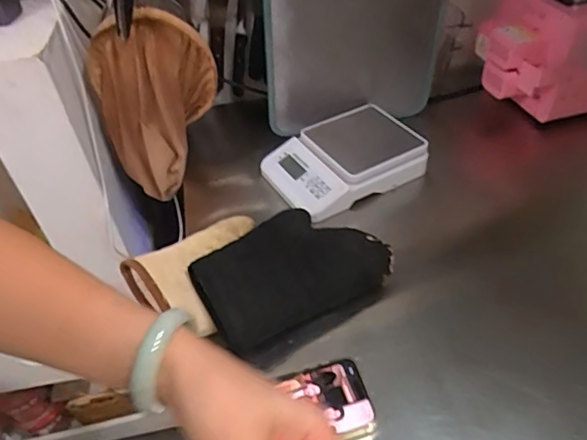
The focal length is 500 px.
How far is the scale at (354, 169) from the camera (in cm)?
75.8
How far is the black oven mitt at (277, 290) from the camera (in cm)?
58.7
